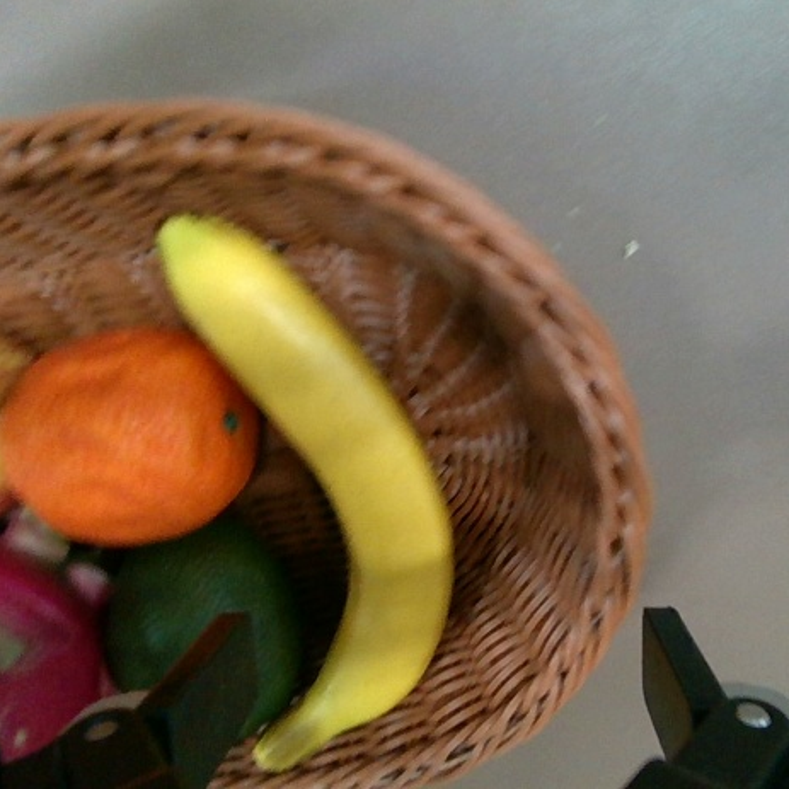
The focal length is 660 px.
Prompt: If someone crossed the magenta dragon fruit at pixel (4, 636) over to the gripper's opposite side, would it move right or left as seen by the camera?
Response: right

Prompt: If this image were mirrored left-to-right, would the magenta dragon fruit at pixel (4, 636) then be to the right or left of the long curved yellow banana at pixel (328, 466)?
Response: right

